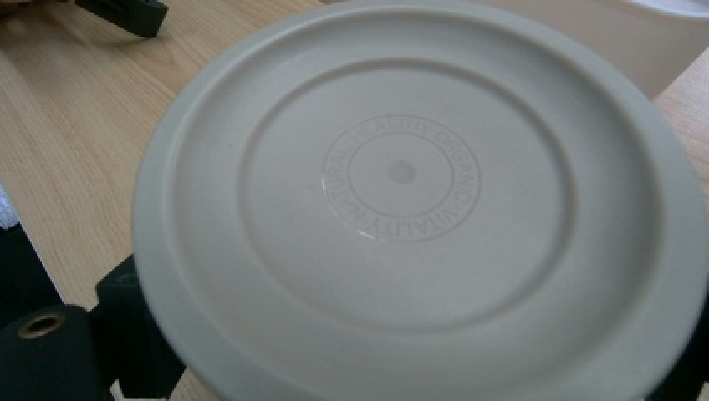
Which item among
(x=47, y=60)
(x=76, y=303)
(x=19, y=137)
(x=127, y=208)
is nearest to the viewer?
(x=76, y=303)

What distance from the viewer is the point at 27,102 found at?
0.194 m

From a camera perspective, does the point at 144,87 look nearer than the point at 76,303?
No

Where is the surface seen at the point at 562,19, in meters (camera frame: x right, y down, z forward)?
(0.086, -0.075, 0.149)

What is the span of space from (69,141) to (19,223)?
4.6 cm

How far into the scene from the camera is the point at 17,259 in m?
0.143

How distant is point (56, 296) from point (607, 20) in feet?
0.763

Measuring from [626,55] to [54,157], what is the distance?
25.3cm

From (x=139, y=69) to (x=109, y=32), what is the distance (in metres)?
0.049

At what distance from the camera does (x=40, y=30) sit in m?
0.230

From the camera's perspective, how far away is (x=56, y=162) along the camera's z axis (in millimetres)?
170

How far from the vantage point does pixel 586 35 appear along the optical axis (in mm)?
146

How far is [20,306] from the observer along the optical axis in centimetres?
13.3

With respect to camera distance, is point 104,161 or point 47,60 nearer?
point 104,161

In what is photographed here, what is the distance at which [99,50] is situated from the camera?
0.707 ft

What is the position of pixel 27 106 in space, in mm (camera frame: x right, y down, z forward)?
(-174, -50, 192)

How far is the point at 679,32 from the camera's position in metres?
0.125
